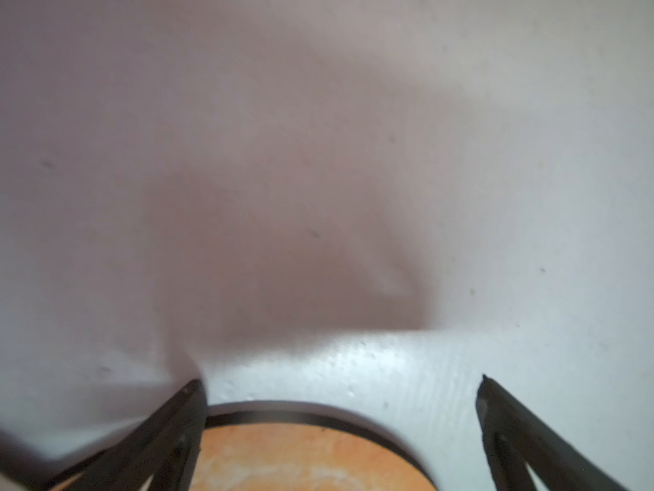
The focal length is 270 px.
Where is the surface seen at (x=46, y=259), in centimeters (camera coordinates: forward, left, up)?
(8.0, 7.8, -0.4)

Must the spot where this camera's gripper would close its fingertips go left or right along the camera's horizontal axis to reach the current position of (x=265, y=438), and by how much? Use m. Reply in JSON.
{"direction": "left", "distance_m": 0.027}

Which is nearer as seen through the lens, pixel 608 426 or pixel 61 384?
pixel 61 384

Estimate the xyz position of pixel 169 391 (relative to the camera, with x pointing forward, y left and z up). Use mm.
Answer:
(94, 53, -46)

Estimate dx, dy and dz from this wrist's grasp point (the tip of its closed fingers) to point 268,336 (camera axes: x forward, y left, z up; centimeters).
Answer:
(0.1, 2.4, 2.0)

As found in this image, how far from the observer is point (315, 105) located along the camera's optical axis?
8.5 centimetres

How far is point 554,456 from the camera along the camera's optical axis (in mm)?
61

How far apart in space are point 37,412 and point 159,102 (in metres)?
0.094

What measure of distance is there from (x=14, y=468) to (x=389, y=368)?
126 millimetres

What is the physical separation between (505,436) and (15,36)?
0.162 m

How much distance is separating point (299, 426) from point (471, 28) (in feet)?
0.481

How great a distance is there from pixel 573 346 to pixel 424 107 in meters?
0.130

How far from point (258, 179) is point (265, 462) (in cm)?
10.0

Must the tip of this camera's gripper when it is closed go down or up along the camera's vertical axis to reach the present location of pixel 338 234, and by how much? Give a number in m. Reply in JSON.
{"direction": "up", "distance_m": 0.053}

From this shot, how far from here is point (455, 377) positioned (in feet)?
0.389

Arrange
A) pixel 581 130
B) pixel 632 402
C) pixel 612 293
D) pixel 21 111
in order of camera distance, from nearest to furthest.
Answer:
pixel 21 111 → pixel 581 130 → pixel 612 293 → pixel 632 402

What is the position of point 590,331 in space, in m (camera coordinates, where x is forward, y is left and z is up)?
(0.129, -0.128, -0.039)

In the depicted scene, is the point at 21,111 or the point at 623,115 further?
the point at 623,115

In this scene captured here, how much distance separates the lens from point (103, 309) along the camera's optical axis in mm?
85

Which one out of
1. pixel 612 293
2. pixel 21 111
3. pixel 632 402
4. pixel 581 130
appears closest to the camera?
pixel 21 111

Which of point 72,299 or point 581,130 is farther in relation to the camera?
point 581,130

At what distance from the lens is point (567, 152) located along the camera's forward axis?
10.5 cm

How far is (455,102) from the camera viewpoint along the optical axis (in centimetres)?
9.3

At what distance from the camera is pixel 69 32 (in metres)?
0.071

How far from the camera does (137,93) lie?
0.250ft

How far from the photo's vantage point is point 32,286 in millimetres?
80

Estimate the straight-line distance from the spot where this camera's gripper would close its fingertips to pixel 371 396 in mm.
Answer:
23
